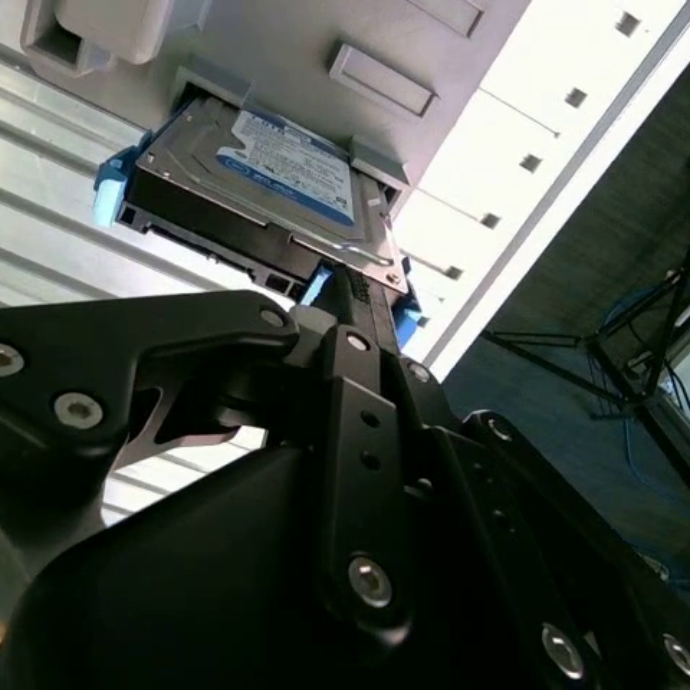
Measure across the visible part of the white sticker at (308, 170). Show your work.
Real size ≈ 5.7 cm
Edge pixels: (233, 132), (351, 192)
Size in the image = sqrt((351 - 233)^2 + (192 - 132)^2) = 132 px
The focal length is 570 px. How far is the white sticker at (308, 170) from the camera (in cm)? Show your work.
Distance = focal length * real size / size in the image = 570 * 5.7 / 132 = 24.6 cm
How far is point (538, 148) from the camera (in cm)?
32.2
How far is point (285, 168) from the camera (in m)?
0.235
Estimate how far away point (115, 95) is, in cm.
30.6
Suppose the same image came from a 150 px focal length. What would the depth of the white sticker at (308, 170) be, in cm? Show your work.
Distance = focal length * real size / size in the image = 150 * 5.7 / 132 = 6.5 cm
